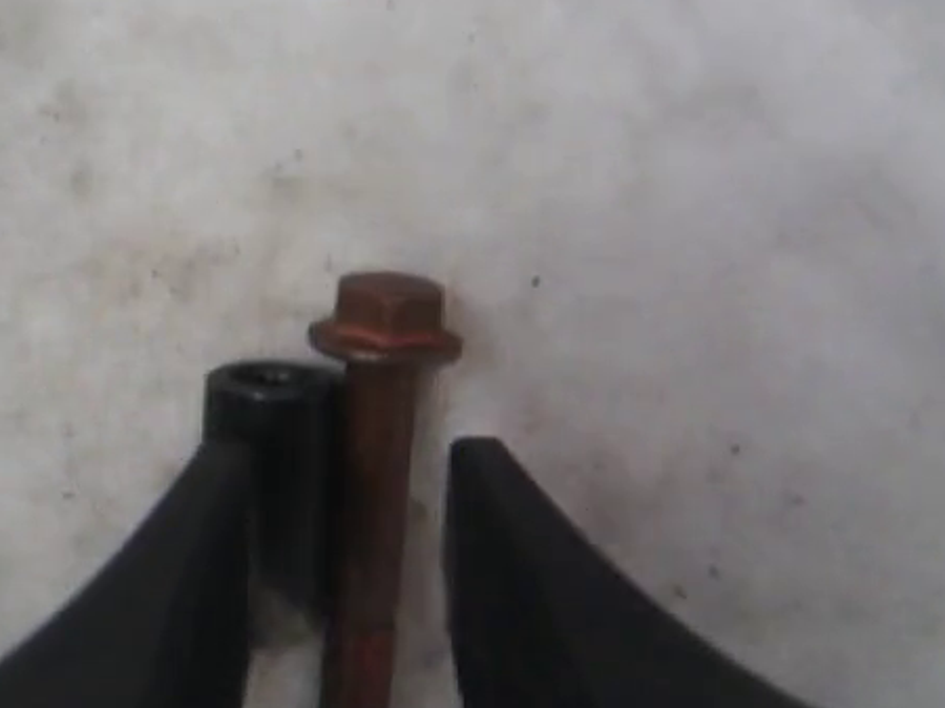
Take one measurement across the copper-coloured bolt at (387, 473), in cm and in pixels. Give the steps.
Physical size ~ 5.7 cm
Endpoints: (384, 271), (392, 687)
Apparent size = sqrt((392 - 384)**2 + (687 - 271)**2) = 416 px
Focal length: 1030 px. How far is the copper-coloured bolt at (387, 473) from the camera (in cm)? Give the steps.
Depth = focal length * physical size / apparent size = 1030 * 5.7 / 416 = 14.1 cm
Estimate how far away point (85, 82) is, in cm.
14.4
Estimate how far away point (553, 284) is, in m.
0.145
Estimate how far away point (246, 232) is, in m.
0.145
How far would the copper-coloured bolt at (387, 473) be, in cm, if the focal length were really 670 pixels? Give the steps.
Depth = focal length * physical size / apparent size = 670 * 5.7 / 416 = 9.2 cm
